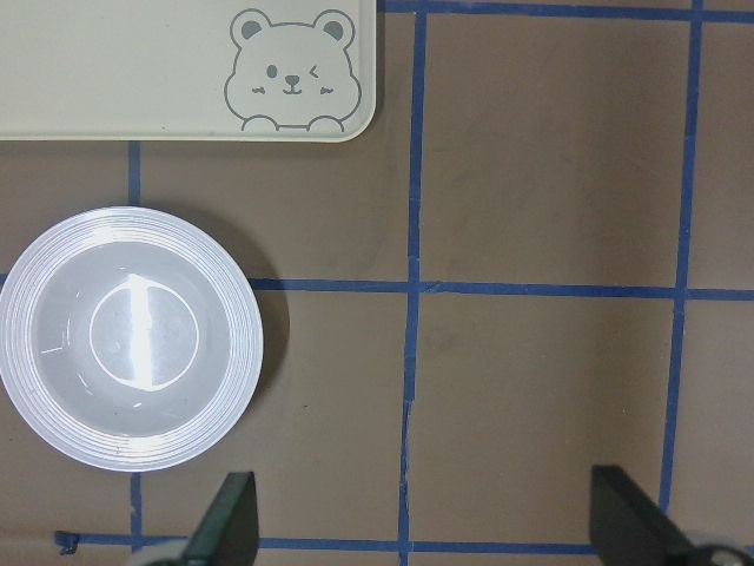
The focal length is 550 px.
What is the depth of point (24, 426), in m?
0.498
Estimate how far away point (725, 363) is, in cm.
49.7
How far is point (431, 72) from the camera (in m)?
0.473
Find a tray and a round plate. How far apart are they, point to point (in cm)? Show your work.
Tray: at (96, 70), depth ≈ 46.7 cm
Round plate: at (132, 323), depth ≈ 48.4 cm
Gap in the image plane ≈ 21.9 cm
Depth gap = 48.4 - 46.7 = 1.7 cm
Total distance = √(gap in the image plane² + depth gap²) = √(21.9² + 1.7²) = 22.0 cm
